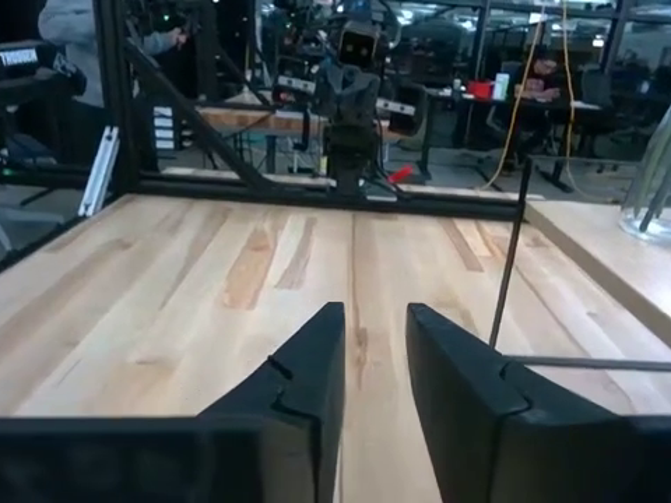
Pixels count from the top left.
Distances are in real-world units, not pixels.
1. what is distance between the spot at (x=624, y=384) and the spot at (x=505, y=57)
445.4 cm
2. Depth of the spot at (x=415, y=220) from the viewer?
72.4 cm
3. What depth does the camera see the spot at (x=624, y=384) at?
37.9 cm
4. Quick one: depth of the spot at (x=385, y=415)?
33.3 cm
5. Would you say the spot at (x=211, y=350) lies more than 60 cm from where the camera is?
nope
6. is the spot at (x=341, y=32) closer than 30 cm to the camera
nope
